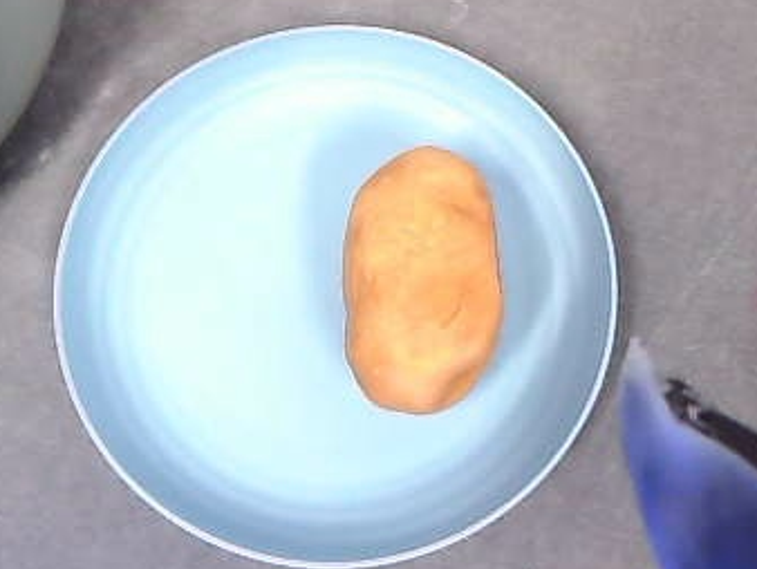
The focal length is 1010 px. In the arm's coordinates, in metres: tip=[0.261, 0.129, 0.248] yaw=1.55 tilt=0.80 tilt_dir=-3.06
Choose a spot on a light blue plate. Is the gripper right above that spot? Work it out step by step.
Light blue plate: pixel (213, 388)
Spot straight below the gripper: (347, 554)
Error right in the picture ≈ -0.049 m
Error up in the picture ≈ 0.058 m
Picture right, in the arm's axes = (cos(yaw), sin(yaw)) = (cos(1.55), sin(1.55)) = (0.021, 1.000)
Picture up, in the arm's axes = (-sin(yaw), cos(yaw)) = (-1.000, 0.021)
Move = error right × picture right + error up × picture up = -0.049 × (0.021, 1.000) + 0.058 × (-1.000, 0.021) = (-0.059, -0.048) m
New position = tip + move = (0.261, 0.129) + (-0.059, -0.048) = (0.202, 0.081) m
Length of the move = √((-0.059)² + (-0.048)²) = 0.076 m
Lined up (within 0.02 m)? 0.076 ≥ 0.02, so no
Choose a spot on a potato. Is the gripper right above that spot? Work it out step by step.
Potato: pixel (422, 258)
Spot straight below the gripper: (347, 554)
Error right in the picture ≈ 0.026 m
Error up in the picture ≈ 0.086 m
Picture right, in the arm's axes = (cos(yaw), sin(yaw)) = (cos(1.55), sin(1.55)) = (0.021, 1.000)
Picture up, in the arm's axes = (-sin(yaw), cos(yaw)) = (-1.000, 0.021)
Move = error right × picture right + error up × picture up = 0.026 × (0.021, 1.000) + 0.086 × (-1.000, 0.021) = (-0.085, 0.028) m
New position = tip + move = (0.261, 0.129) + (-0.085, 0.028) = (0.176, 0.157) m
Length of the move = √((-0.085)² + 0.028²) = 0.089 m
Lined up (within 0.02 m)? 0.089 ≥ 0.02, so no
